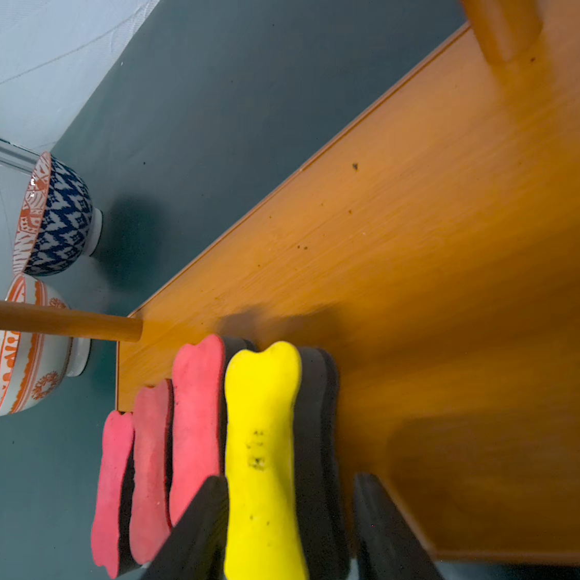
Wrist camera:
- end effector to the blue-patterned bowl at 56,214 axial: 24.1 cm.
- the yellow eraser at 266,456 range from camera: 10.2 cm.
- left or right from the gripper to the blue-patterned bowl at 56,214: Left.
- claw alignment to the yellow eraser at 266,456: 0.7 cm to the left / 0.5 cm up.
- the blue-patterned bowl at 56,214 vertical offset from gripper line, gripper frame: 1.9 cm up.
